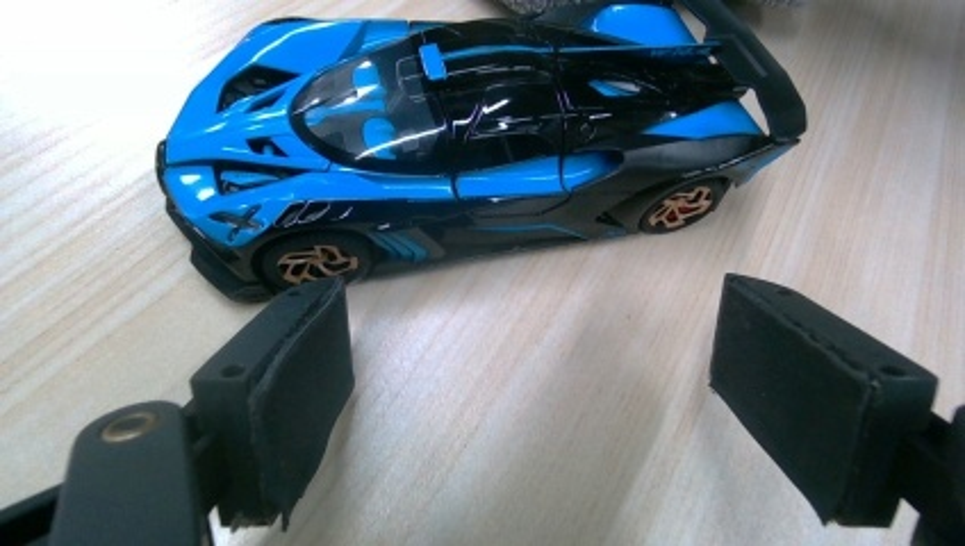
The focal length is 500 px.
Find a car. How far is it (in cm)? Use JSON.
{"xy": [388, 144], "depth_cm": 10.7}
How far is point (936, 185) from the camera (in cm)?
16.1
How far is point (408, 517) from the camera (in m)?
0.10
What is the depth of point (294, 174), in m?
0.10
